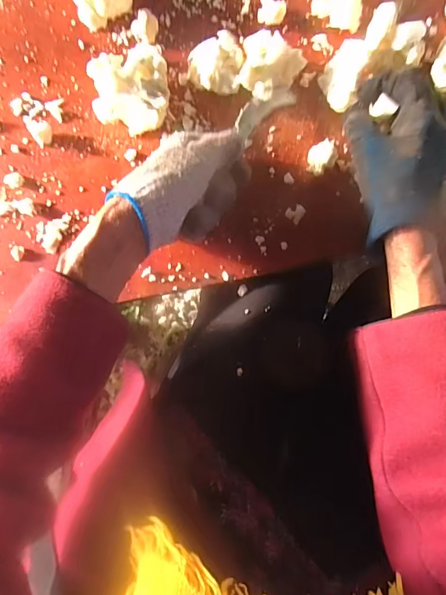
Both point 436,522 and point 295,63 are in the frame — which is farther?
point 295,63

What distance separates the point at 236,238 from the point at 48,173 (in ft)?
0.645

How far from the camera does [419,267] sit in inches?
13.06

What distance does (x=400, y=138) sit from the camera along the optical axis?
33.8cm

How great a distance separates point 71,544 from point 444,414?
1.017ft

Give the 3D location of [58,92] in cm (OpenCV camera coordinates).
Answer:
(-16.7, -20.9, 41.4)

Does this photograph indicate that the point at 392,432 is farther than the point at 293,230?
No

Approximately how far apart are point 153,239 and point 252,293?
113 millimetres

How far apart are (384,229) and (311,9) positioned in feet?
0.853

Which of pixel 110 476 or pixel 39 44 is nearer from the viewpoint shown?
pixel 110 476

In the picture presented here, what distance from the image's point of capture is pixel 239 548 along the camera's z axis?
0.313 meters

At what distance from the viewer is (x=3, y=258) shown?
1.277 ft

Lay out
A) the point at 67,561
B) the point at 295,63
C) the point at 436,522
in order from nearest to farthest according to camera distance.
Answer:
the point at 436,522 → the point at 67,561 → the point at 295,63

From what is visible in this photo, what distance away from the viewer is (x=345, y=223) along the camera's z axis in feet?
1.276

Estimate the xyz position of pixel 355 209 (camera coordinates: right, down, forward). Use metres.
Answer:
(0.127, -0.085, 0.389)

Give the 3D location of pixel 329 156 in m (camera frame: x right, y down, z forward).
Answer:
(0.099, -0.132, 0.380)

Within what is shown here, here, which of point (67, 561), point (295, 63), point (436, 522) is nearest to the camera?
point (436, 522)

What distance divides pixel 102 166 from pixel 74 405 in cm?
23.1

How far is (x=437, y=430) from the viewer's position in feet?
0.971

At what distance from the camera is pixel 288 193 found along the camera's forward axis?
39.4 centimetres

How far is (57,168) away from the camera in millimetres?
401

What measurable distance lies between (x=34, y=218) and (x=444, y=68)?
1.358ft

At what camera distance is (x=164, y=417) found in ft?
1.186
